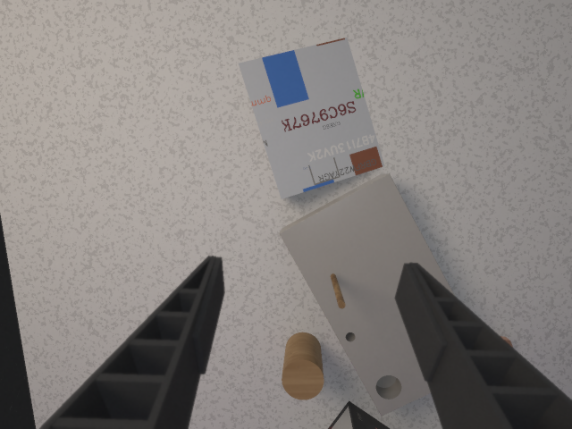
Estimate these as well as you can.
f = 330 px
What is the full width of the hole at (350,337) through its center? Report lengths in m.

0.007

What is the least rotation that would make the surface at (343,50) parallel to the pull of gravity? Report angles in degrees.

75

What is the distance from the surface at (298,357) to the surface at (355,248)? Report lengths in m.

0.088

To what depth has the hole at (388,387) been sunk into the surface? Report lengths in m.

0.014

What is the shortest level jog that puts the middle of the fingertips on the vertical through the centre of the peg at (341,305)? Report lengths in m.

0.039

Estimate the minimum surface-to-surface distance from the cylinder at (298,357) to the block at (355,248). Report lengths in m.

0.019

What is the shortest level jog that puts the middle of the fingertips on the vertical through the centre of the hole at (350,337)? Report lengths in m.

0.086

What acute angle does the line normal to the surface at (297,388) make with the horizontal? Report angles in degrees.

90

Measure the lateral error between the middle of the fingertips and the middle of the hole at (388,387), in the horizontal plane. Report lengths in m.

0.132

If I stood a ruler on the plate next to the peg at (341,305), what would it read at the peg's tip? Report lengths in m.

0.059

